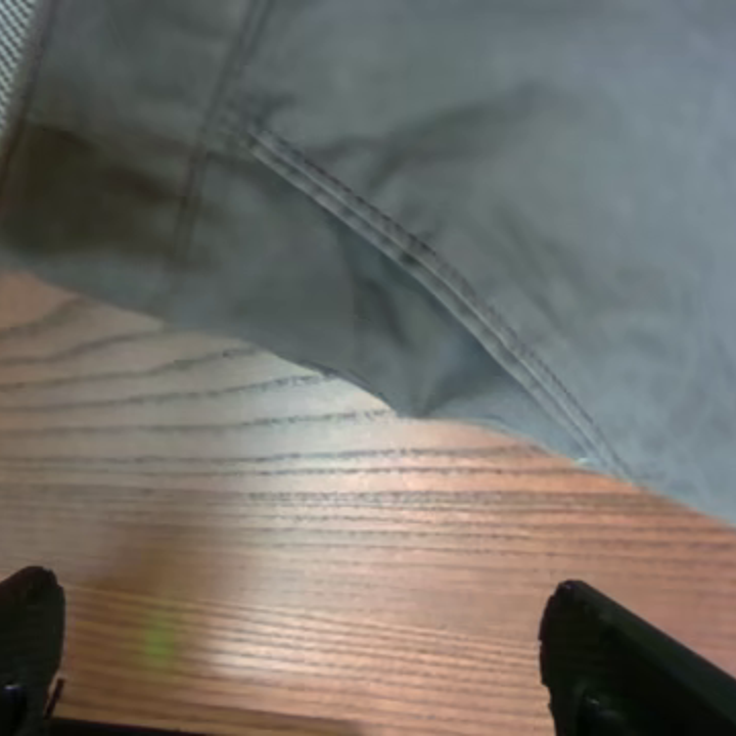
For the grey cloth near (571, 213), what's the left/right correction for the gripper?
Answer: right by 6.7 centimeters
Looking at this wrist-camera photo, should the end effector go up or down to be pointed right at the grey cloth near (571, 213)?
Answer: up
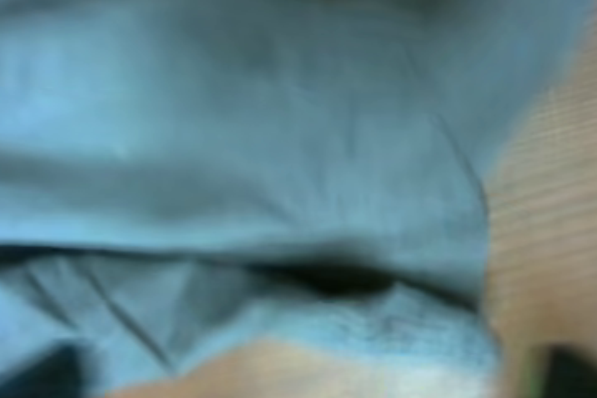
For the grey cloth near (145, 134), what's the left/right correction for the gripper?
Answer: left by 6.4 centimeters
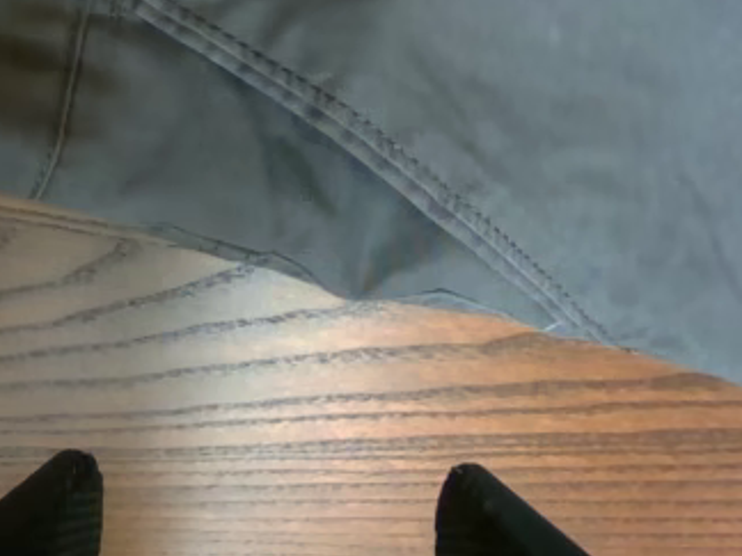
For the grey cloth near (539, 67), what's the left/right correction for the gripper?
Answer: right by 6.2 centimeters
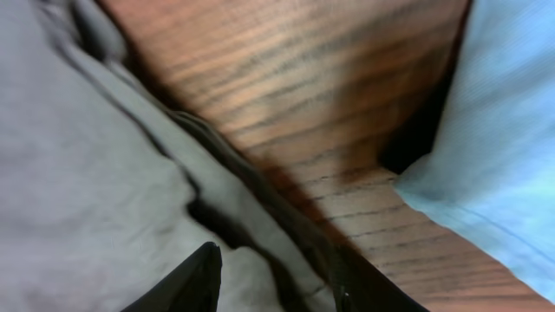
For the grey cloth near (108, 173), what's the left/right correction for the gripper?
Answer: left by 8.0 centimeters
